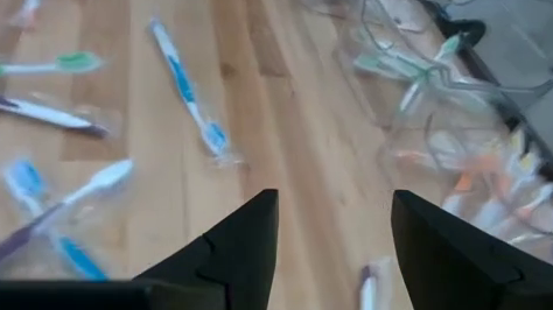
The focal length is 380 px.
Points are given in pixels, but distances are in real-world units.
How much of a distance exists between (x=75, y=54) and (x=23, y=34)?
46mm

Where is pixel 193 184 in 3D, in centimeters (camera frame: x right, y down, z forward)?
(-6.7, 2.4, 31.2)

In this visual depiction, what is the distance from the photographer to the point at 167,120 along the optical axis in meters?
0.341

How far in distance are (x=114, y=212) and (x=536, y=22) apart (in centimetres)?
423.7

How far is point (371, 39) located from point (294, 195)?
312 millimetres

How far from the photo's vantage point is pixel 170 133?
1.098 feet

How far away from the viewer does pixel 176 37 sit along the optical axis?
16.19 inches

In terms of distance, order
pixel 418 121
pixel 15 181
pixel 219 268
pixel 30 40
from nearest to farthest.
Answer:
1. pixel 219 268
2. pixel 15 181
3. pixel 30 40
4. pixel 418 121

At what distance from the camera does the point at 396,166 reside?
39.5 cm

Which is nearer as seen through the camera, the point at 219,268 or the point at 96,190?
the point at 219,268

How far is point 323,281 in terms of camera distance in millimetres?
297

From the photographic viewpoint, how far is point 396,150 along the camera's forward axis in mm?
407

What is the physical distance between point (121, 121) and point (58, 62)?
0.083 meters

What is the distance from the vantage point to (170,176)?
310 millimetres

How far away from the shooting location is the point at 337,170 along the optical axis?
1.213ft

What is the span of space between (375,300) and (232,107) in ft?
0.706

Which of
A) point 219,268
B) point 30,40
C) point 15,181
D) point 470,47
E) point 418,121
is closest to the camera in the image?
point 219,268

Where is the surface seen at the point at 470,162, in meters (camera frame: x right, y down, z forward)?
(0.218, 0.009, 0.414)

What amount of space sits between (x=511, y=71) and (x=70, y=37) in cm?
60.1

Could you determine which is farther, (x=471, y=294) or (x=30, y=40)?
(x=30, y=40)

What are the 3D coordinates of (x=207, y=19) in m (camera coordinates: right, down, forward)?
(-0.082, -0.161, 0.448)

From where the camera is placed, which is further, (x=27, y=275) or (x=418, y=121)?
(x=418, y=121)

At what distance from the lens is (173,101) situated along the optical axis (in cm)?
35.6
